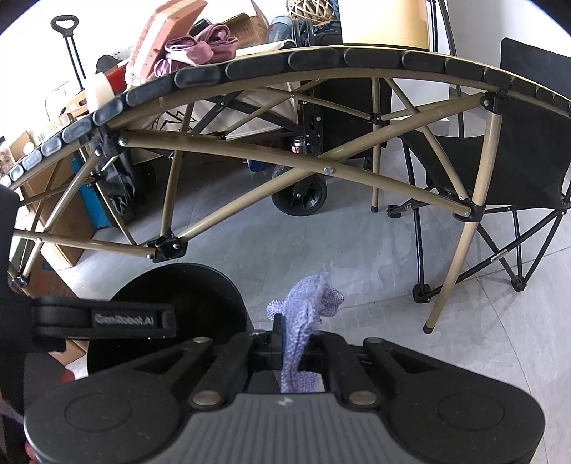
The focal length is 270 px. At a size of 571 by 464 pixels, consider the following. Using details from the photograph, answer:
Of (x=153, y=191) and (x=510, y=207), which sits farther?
(x=153, y=191)

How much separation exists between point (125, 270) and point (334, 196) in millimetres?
758

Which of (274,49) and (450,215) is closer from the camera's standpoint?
(274,49)

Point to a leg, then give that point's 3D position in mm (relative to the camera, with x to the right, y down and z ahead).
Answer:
(453, 268), at (263, 16, 360)

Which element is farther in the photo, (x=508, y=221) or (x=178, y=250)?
(x=508, y=221)

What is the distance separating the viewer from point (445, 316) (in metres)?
0.514

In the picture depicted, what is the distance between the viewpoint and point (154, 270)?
33.6cm

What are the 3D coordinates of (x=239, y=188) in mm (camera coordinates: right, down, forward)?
(-187, -271, 1010)

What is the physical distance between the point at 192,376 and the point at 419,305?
0.586 m

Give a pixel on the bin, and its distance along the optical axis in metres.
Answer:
[200, 286], 0.360 metres

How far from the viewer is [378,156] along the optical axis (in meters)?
0.656

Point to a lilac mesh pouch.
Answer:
(303,314)

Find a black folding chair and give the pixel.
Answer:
(518, 161)

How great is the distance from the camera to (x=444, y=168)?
0.325 meters

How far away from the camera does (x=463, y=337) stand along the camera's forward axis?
18.41 inches

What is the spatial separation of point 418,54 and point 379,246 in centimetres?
62.7

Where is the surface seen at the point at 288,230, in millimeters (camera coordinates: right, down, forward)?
(5, -80, 788)

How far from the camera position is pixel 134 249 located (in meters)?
0.298

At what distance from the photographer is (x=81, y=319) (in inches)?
4.25

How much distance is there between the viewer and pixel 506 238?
2.091ft

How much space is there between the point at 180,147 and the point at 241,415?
0.742ft
